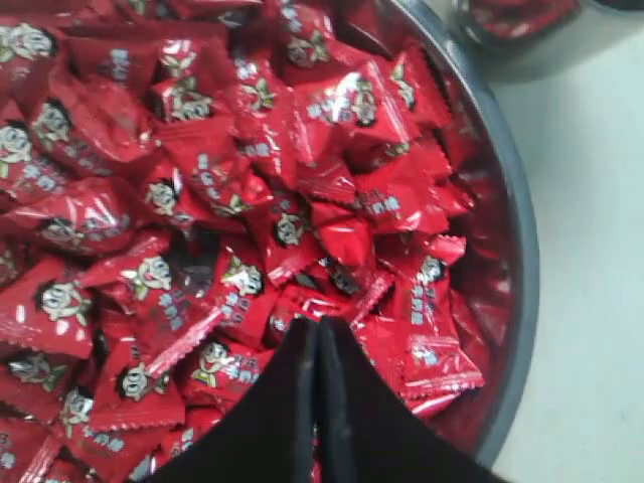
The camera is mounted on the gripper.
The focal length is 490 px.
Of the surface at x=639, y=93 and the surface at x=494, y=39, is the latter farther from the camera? No.
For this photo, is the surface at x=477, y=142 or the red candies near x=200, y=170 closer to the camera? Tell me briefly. the red candies near x=200, y=170
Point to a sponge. I can't spot any sponge.
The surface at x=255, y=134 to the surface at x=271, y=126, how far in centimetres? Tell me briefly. It comes to 0.6 cm.
